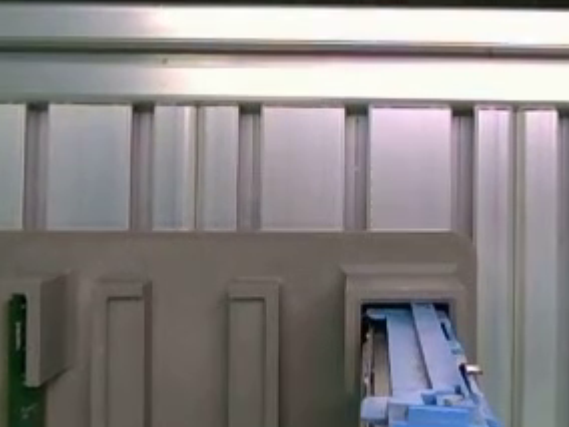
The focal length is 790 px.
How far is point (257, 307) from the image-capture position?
282 mm

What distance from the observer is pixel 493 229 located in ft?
0.951

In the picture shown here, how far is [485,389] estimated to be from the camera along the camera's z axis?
293 mm

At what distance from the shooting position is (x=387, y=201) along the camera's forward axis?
0.291 m

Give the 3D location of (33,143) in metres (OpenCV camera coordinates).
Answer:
(-0.092, -0.026, 0.303)

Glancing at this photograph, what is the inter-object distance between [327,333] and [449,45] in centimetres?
11.4

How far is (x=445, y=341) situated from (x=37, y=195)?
0.168 m

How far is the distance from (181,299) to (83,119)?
7.6 cm

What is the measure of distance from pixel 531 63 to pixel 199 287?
0.146m

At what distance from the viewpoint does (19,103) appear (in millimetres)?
301

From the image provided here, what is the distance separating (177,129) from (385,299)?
3.97 inches

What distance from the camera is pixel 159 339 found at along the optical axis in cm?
29.0

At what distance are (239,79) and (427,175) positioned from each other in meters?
0.078

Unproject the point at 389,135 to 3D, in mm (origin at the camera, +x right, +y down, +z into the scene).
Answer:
(39, -29, 290)

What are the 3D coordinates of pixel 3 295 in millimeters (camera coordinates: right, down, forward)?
(-98, 28, 295)

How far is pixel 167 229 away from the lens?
298 millimetres

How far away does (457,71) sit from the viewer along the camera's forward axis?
0.287 metres

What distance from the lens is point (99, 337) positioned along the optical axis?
0.287 m
